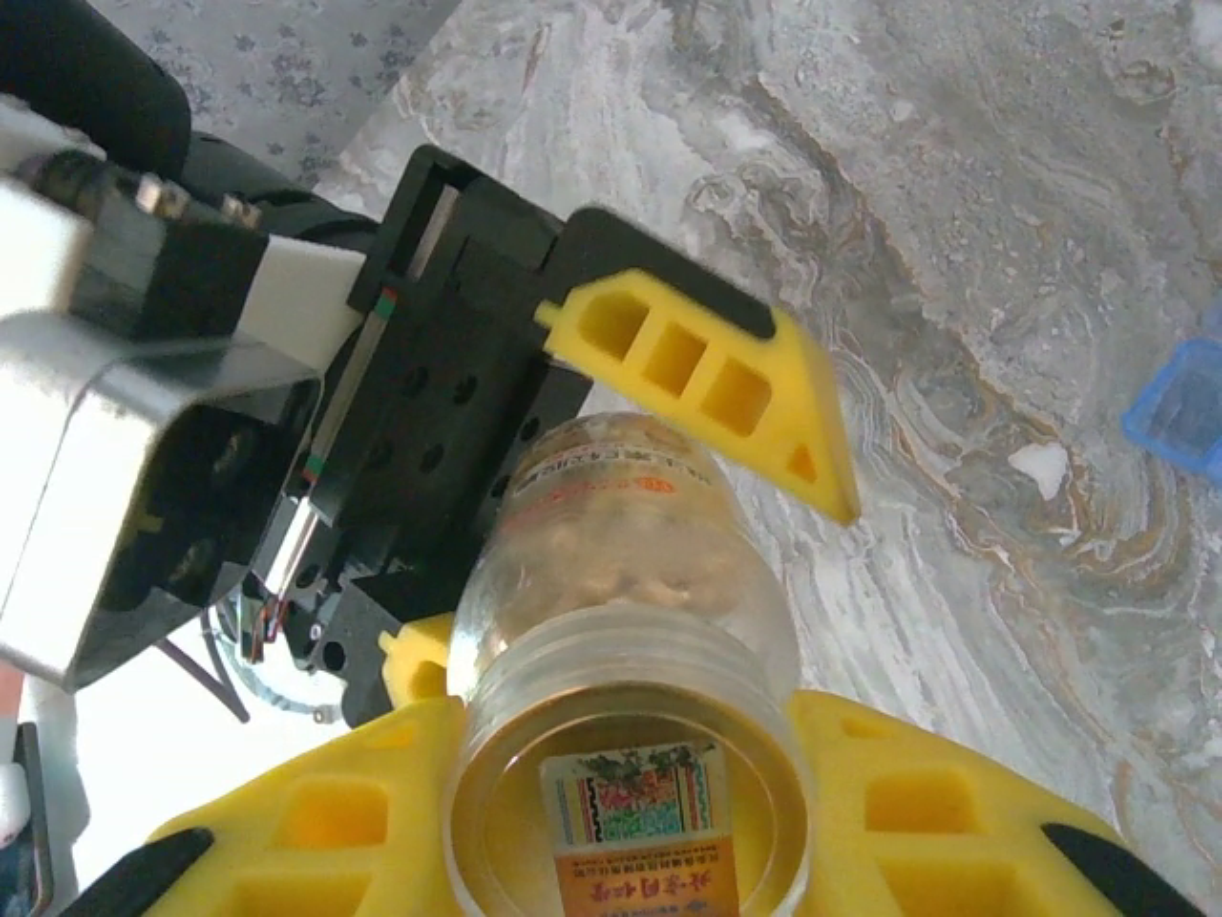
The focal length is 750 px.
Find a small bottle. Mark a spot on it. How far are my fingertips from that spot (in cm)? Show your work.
Where the fingertips would meet: pixel (622, 741), depth ≈ 9.3 cm
Small bottle: pixel (631, 778), depth ≈ 7.2 cm
Forward = object depth - fingertip depth = 7.2 - 9.3 = -2.1 cm
Right of the fingertips ≈ 0.1 cm
Down from the fingertips ≈ -0.4 cm
Distance = √(forward² + right² + down²) = √((-2.1)² + 0.1² + (-0.4)²) = 2.1 cm
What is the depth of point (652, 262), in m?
0.12
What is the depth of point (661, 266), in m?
0.12
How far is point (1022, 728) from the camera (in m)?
0.27
